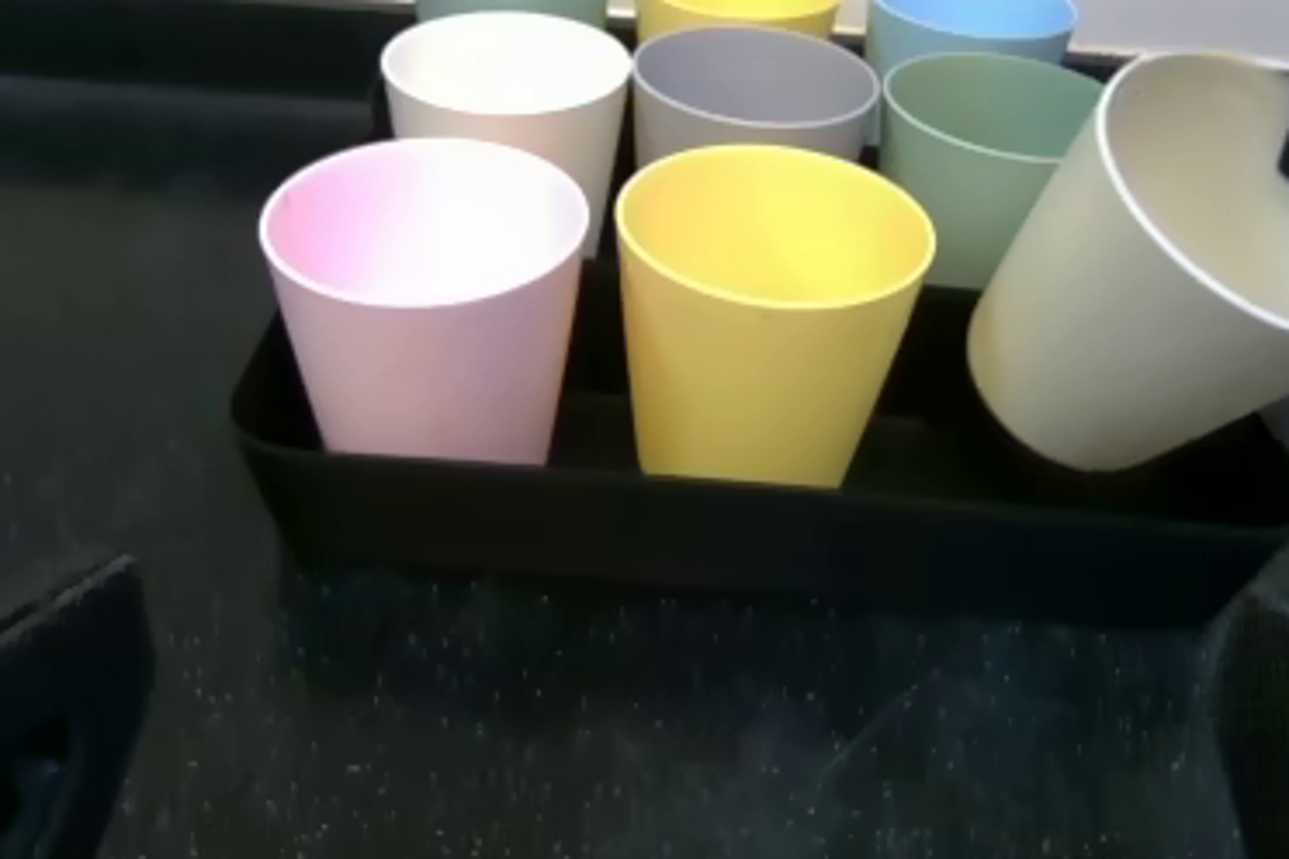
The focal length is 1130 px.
Operator: Before I pick it up, is the yellow cup at 774,240 wider than 50 millimetres?
Robot: Yes
